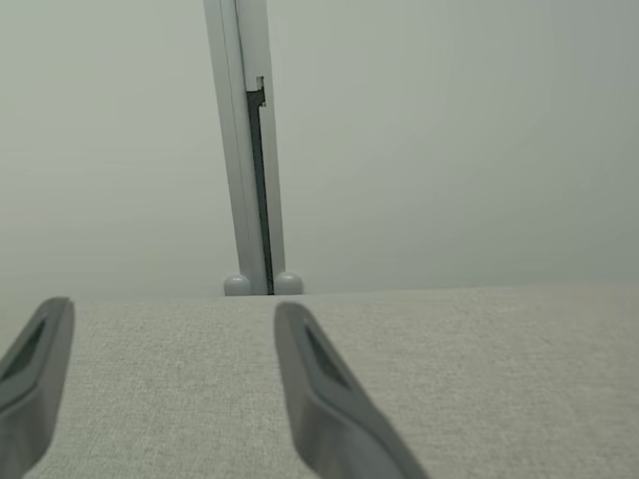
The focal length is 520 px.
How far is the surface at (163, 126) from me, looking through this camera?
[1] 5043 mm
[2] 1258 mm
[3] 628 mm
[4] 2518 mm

[3]

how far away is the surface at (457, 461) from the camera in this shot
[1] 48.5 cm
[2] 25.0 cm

[2]

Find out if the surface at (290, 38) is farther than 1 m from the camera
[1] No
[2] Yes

[1]

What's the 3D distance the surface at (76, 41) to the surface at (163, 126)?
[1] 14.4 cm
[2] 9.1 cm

[1]

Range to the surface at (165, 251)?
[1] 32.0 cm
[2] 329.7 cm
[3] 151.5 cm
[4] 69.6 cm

[4]

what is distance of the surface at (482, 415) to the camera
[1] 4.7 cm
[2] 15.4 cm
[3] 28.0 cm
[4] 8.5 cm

[3]

